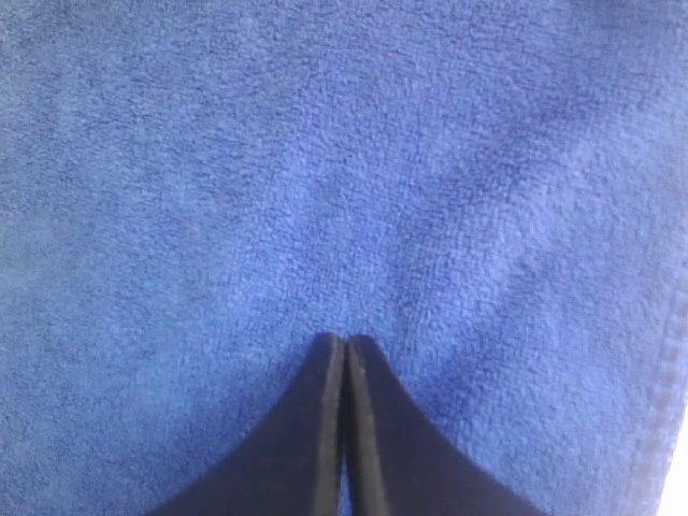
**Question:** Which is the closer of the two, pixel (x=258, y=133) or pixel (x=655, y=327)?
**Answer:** That's pixel (x=655, y=327).

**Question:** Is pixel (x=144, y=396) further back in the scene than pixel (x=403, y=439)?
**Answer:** Yes

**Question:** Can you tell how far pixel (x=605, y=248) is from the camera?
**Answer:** 106 mm or so.

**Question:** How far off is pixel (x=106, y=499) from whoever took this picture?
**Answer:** 122 mm.

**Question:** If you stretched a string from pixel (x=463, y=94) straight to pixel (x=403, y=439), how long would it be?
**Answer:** About 73 mm.

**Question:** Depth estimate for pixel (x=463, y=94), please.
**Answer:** Close to 114 mm.

